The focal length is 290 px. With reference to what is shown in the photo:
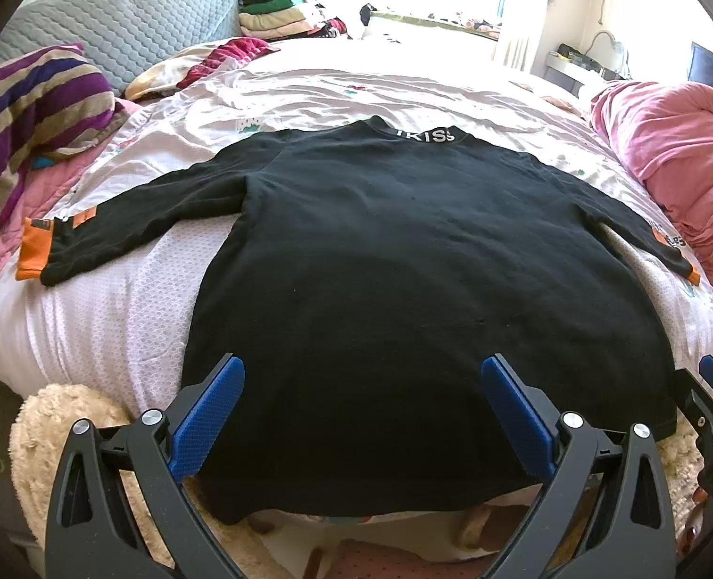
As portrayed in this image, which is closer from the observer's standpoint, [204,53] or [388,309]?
[388,309]

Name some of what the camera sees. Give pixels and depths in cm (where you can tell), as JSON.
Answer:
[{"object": "black shirt", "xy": [408, 260], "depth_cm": 20.8}, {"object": "bed", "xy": [101, 318]}, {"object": "collar band", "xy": [426, 135]}]

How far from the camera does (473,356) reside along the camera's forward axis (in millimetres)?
168

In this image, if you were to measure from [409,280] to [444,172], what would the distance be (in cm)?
18.8

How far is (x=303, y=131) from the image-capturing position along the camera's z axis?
1.124 feet

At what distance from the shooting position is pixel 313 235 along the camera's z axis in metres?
0.213

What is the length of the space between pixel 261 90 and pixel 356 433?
0.654 meters

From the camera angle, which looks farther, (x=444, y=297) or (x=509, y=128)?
(x=509, y=128)

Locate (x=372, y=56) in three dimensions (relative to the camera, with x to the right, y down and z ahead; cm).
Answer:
(5.8, -88.7, 84.9)

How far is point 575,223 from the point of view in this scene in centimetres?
27.1

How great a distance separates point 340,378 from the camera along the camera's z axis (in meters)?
0.158

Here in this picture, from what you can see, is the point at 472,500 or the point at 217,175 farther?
the point at 217,175

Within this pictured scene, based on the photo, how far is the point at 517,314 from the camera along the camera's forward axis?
0.611 feet

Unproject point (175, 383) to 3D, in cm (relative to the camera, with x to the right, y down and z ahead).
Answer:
(-11.4, 6.0, 15.1)

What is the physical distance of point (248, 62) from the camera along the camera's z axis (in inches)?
29.43

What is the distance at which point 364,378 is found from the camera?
0.159m

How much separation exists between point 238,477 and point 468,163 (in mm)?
399

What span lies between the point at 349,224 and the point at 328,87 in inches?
18.64
